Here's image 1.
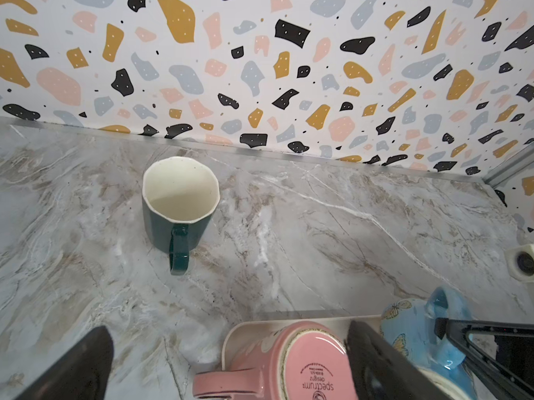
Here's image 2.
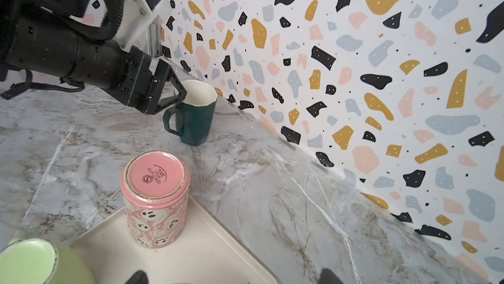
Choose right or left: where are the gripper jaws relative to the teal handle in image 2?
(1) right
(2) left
1
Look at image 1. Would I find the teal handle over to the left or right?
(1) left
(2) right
1
